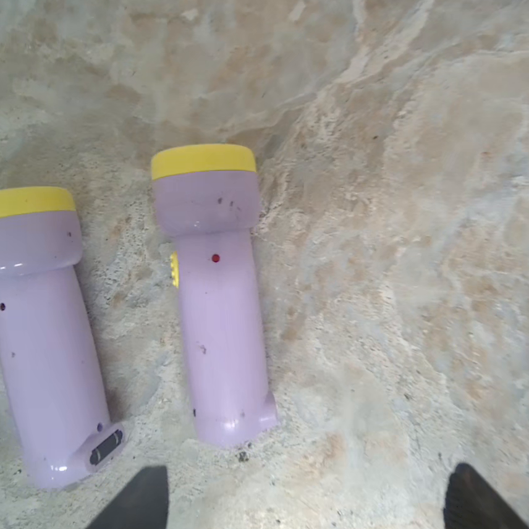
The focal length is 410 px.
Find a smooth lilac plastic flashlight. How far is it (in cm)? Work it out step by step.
Location: (206, 178)
Edge pixels: (200, 144), (234, 445)
Size in pixels = sqrt((234 - 200)^2 + (445 - 144)^2) = 303 px
Physical size: about 11.7 cm
Depth = focal length * physical size / size in pixels = 410 * 11.7 / 303 = 15.8 cm
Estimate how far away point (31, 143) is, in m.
0.206
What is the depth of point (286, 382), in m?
0.208
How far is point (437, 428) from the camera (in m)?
0.209
